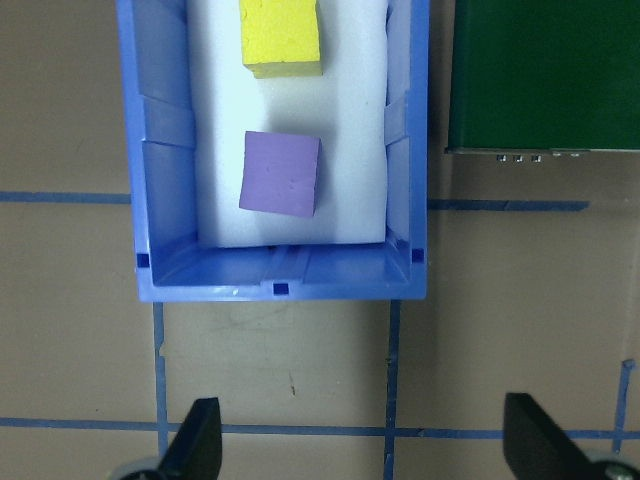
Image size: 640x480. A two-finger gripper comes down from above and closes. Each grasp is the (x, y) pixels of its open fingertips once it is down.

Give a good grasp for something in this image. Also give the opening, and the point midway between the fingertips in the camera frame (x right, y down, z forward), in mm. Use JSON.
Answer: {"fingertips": [[236, 169], [329, 179]], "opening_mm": 78, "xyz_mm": [-34, -55, 384]}

